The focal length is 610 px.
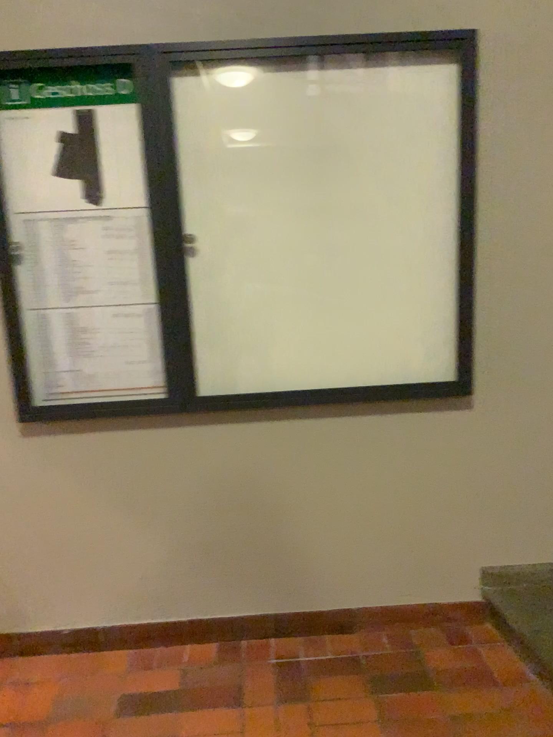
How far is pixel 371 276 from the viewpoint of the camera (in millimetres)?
2016

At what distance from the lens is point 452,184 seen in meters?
1.97

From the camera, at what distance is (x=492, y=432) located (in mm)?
2137

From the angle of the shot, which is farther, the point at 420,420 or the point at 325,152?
the point at 420,420

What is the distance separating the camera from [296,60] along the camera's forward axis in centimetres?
186

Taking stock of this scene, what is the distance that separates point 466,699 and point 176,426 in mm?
1243

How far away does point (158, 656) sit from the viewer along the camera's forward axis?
2.16m

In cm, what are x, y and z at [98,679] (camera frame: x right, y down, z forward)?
(-60, 107, 206)

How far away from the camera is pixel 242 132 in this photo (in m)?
1.91

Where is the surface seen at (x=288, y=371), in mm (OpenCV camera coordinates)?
(43, 37, 2068)

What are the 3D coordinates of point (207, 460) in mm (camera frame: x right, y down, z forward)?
(-234, 346, 2113)

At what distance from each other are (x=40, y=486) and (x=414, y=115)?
1.74 meters

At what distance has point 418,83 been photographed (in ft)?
6.25

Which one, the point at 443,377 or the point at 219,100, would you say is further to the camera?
the point at 443,377

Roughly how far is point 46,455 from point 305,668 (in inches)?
44.5

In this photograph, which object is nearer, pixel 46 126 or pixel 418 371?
pixel 46 126

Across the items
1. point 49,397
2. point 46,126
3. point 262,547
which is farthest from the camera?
point 262,547

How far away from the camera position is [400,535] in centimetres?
220

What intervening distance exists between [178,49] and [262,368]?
1.02 m

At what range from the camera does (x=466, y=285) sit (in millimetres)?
2029

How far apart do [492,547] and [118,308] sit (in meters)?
1.57

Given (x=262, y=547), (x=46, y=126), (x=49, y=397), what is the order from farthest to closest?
(x=262, y=547) > (x=49, y=397) > (x=46, y=126)

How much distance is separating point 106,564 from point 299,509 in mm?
710
